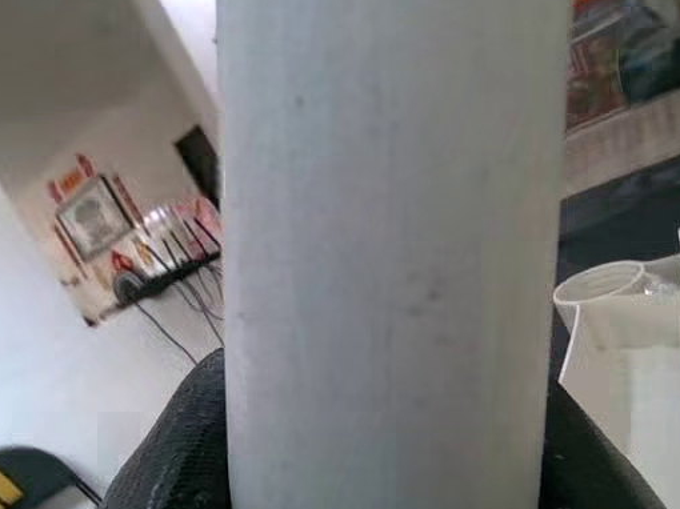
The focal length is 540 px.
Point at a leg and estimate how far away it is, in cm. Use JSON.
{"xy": [391, 307], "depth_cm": 5.3}
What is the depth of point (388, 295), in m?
0.053
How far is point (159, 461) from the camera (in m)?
0.062
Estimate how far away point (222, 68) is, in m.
0.062
